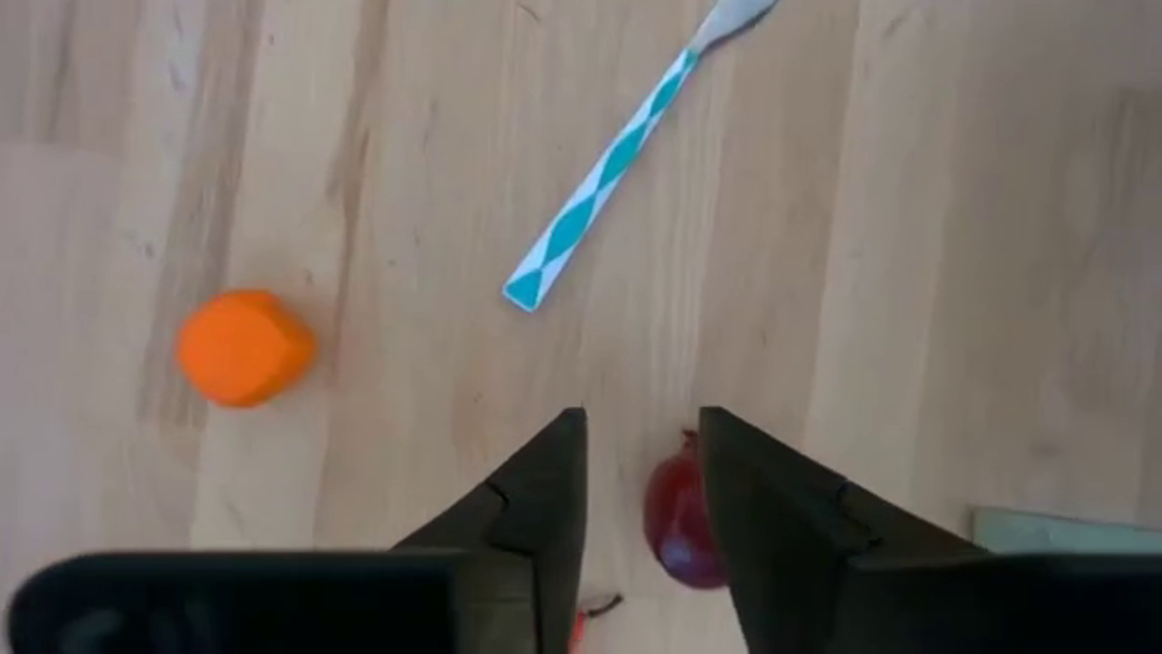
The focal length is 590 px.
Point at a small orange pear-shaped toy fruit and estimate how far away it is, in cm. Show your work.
Pixel: (244, 338)
Edges: (200, 391), (284, 307)
Apparent size = √((284 − 200)² + (391 − 307)²) = 119 px
Actual size ≈ 3.8 cm
Depth = focal length × actual size ÷ apparent size = 590 × 3.8 ÷ 119 = 18.8 cm
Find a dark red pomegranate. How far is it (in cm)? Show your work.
Pixel: (679, 538)
Edges: (665, 460), (692, 588)
Apparent size = √((692 − 665)² + (588 − 460)²) = 131 px
Actual size ≈ 4.3 cm
Depth = focal length × actual size ÷ apparent size = 590 × 4.3 ÷ 131 = 19.4 cm
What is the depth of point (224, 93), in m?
0.228
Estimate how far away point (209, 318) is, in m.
0.197
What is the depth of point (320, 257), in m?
0.229
